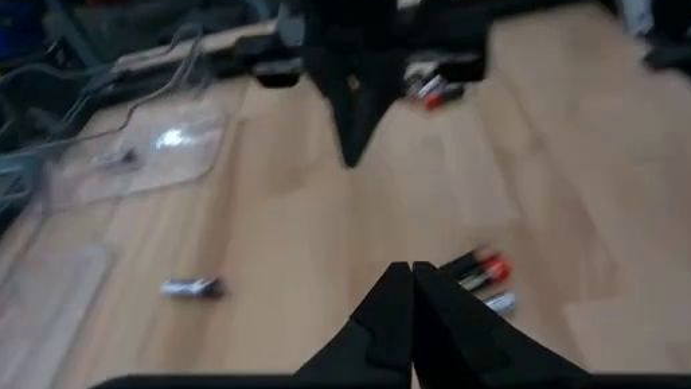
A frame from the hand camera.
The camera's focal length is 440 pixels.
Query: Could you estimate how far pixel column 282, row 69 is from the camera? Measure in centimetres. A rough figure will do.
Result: About 35cm.
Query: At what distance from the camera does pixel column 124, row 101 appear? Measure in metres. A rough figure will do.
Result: About 0.66m.
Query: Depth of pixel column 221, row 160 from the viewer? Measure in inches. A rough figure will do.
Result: About 19in.
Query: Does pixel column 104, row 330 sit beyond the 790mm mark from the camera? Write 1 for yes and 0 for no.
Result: 0
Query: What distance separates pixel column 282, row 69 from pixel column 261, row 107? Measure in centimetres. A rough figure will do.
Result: About 22cm.
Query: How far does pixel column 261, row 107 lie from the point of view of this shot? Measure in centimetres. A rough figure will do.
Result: About 55cm.
